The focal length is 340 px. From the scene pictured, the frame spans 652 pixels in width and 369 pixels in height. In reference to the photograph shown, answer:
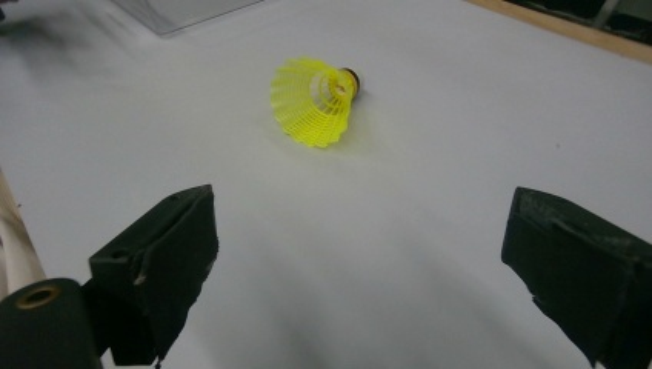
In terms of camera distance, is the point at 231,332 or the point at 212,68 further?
the point at 212,68

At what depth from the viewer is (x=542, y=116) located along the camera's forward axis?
0.897ft

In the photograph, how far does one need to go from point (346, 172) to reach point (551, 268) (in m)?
0.167

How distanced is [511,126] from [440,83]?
74 mm

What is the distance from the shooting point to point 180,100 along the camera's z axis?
0.287m

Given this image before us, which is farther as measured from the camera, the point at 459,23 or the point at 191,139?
the point at 459,23

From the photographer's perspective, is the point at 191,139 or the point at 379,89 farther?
the point at 379,89

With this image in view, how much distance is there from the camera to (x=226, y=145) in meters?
0.252

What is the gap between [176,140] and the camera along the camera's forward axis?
0.839 feet

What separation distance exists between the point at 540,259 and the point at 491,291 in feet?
0.387

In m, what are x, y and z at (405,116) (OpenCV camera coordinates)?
(0.065, -0.056, 0.274)

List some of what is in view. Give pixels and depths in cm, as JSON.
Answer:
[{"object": "yellow shuttlecock", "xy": [314, 100], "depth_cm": 26.4}]

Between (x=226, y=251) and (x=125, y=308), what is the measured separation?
0.135m

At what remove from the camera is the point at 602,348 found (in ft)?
0.207

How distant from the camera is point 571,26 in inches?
15.32

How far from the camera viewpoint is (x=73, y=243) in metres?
0.199

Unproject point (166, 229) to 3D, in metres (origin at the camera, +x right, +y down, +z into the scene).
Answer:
(-0.034, 0.010, 0.071)

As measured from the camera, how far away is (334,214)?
21.2cm
